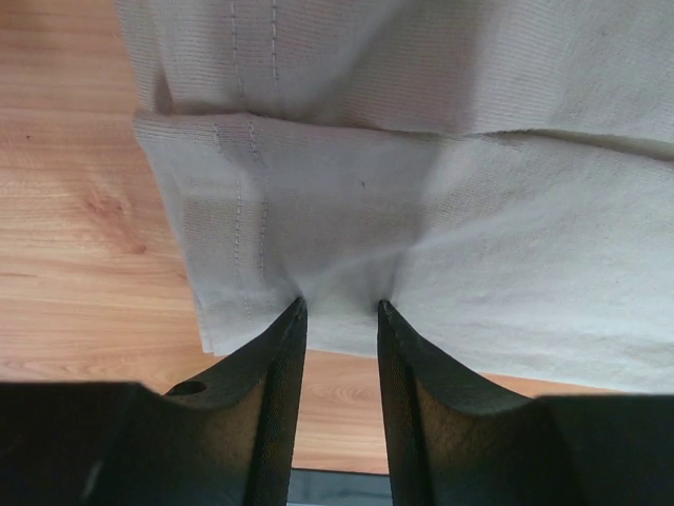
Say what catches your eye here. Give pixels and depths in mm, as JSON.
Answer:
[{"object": "beige cloth", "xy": [474, 211], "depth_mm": 106}]

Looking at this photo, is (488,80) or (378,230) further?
(378,230)

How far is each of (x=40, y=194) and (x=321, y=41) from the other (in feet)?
0.312

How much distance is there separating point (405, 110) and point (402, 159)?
13mm

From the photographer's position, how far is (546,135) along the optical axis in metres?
0.091

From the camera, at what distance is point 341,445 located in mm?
285

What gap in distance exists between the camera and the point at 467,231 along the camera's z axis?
113mm

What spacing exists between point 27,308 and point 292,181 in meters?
0.139

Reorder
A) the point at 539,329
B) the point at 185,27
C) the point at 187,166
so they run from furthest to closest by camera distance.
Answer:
the point at 539,329 → the point at 187,166 → the point at 185,27

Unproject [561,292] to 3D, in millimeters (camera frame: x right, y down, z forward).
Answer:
(70, 12, 130)

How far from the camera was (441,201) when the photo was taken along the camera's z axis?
10.4 centimetres

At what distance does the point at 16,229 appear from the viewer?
129mm

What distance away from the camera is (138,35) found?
80 millimetres

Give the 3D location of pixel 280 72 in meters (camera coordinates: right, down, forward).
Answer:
(-0.013, -0.037, 0.083)

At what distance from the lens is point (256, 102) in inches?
3.49

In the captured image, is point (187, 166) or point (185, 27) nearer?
point (185, 27)

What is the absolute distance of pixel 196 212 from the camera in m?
0.113

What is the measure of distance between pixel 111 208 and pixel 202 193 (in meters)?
0.033
